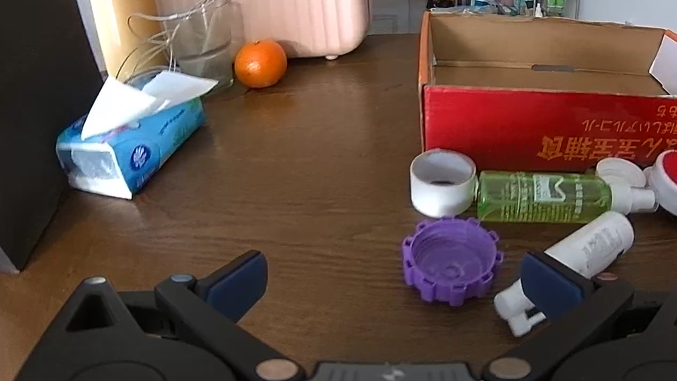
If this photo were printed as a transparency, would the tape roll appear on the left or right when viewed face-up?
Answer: right
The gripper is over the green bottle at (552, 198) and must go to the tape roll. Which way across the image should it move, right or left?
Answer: left
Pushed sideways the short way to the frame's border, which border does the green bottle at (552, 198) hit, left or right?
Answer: right
